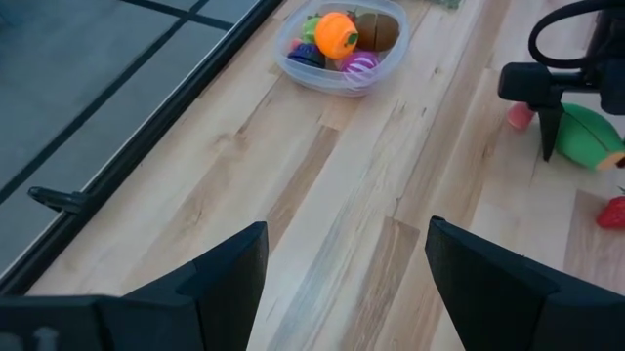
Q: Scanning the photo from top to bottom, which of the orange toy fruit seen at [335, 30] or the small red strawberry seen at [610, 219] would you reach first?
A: the orange toy fruit
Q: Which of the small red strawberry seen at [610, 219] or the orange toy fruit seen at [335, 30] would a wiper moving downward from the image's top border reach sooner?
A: the orange toy fruit
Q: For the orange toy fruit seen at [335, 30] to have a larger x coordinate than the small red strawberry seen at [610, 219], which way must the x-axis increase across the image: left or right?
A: left
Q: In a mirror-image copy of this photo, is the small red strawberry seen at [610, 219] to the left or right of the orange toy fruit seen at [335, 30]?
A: left
